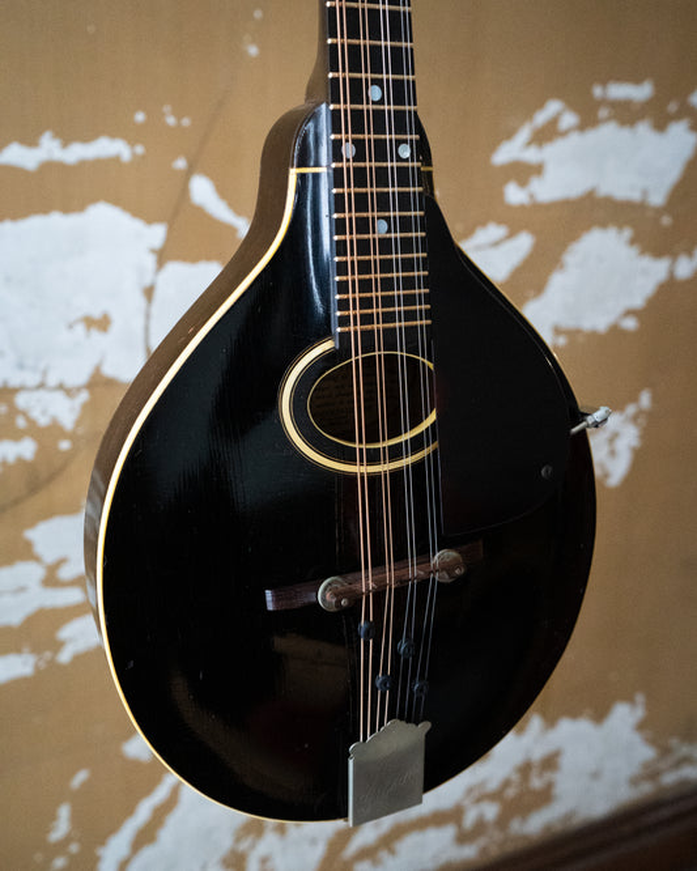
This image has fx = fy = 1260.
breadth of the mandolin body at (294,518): 22.2 centimetres
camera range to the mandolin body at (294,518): 55.6 centimetres
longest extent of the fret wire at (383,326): 4.2 centimetres
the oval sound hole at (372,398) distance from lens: 56.0 centimetres
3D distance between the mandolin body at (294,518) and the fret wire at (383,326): 9.4 centimetres
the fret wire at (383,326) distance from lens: 55.7 centimetres
